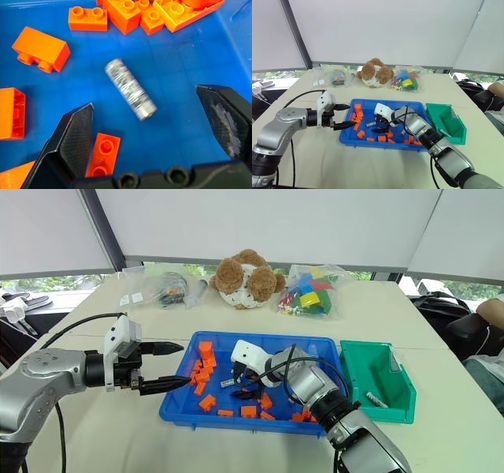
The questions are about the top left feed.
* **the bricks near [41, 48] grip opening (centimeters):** 2.3
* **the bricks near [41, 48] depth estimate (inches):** 4.4
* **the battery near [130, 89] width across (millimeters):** 15
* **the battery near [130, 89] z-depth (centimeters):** 11.5
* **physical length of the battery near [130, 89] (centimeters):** 5.1
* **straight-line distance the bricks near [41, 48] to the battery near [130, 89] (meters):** 0.071
